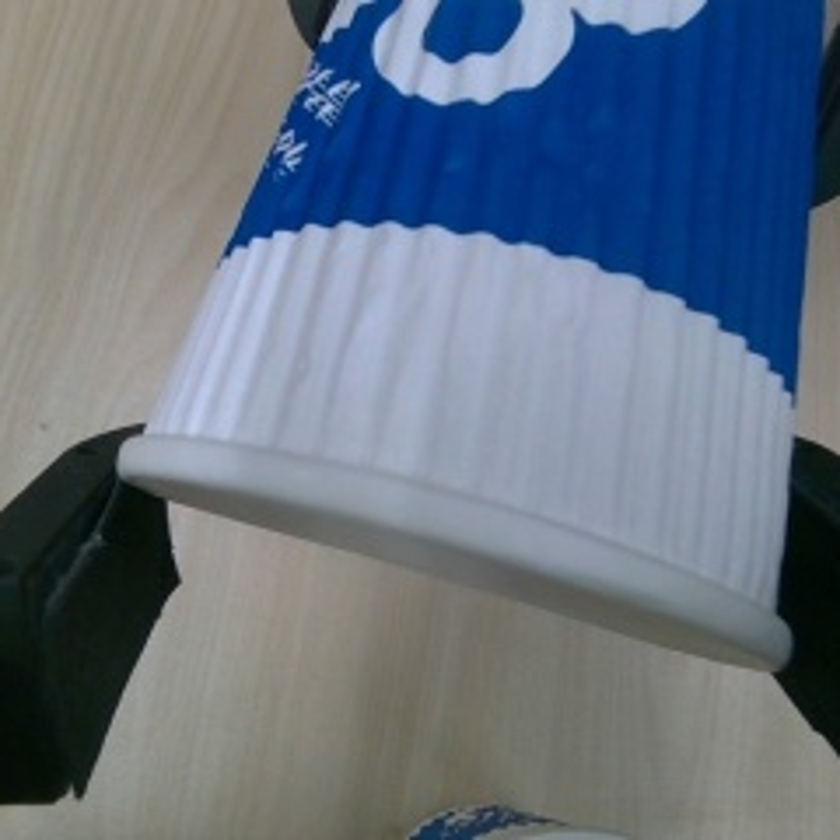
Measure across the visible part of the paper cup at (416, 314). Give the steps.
Real size ≈ 5.3 cm
Edge pixels: (206, 304), (796, 334)
Size in the image = √((796 − 206)² + (334 − 304)²) = 591 px
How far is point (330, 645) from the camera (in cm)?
22.8
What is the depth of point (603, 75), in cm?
6.5
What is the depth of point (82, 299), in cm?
25.7
